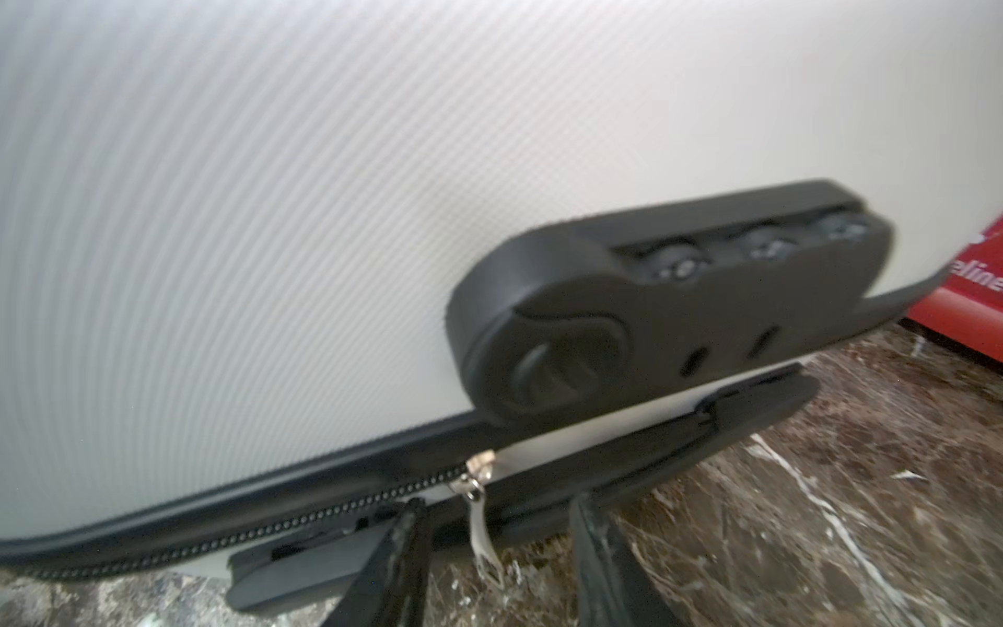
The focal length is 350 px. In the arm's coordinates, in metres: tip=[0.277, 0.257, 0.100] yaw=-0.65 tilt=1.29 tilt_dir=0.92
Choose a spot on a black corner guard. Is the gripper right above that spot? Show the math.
Black corner guard: at (301, 569)
Where the gripper would land: (495, 591)
Gap right in the image ≈ -0.052 m
Gap up in the image ≈ -0.012 m, after correcting for the viewing angle (in raw pixels, the point is above the landing spot)
Image right, in the arm's axes = (cos(yaw), sin(yaw)) = (cos(-0.65), sin(-0.65)) = (0.796, -0.605)
Image up, in the arm's axes = (-sin(yaw), cos(yaw)) = (0.605, 0.796)
Move = gap right · image right + gap up · image up = -0.052 · (0.796, -0.605) + (-0.012) · (0.605, 0.796) = (-0.049, 0.022) m
Goal = tip + move = (0.277, 0.257) + (-0.049, 0.022) = (0.228, 0.279) m
Length of the move = √((-0.049)² + 0.022²) = 0.054 m
Lined up (within 0.02 m)? 0.054 ≥ 0.02, so no
